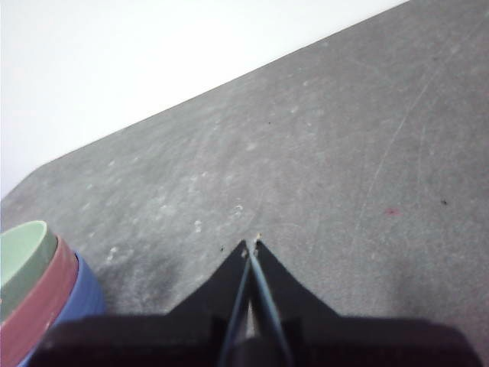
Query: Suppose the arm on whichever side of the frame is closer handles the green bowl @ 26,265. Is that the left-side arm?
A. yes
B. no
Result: A
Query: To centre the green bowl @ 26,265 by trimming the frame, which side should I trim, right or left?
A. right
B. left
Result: A
